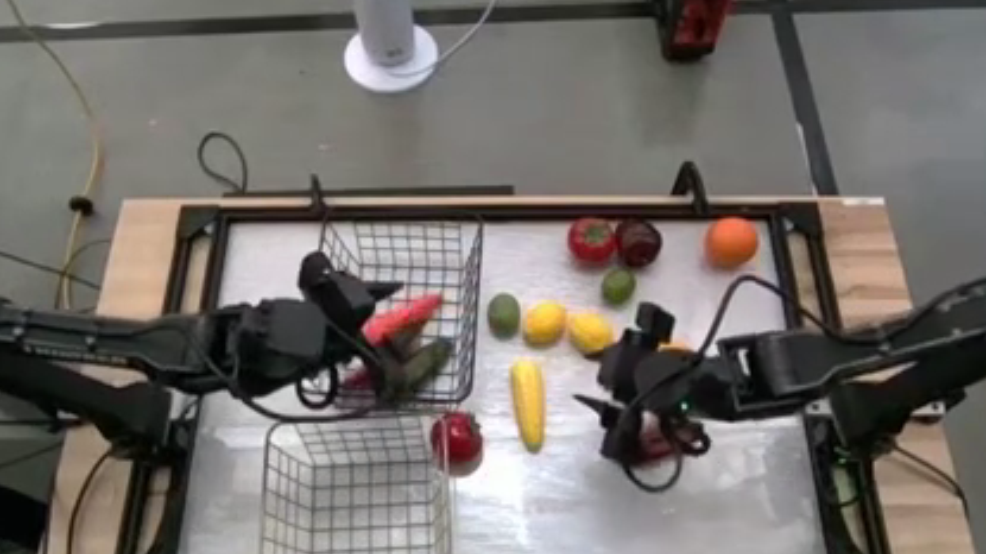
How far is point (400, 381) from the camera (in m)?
0.784
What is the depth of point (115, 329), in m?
0.714
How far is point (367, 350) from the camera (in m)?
0.820
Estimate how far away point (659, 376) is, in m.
0.726
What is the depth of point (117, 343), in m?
0.710
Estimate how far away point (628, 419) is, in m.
0.848
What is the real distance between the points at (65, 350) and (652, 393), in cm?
54.9
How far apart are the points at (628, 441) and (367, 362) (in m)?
0.295
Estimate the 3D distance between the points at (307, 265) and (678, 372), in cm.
41.1
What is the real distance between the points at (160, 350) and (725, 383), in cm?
54.1
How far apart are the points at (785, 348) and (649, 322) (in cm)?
16.2
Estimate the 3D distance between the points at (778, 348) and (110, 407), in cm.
73.5
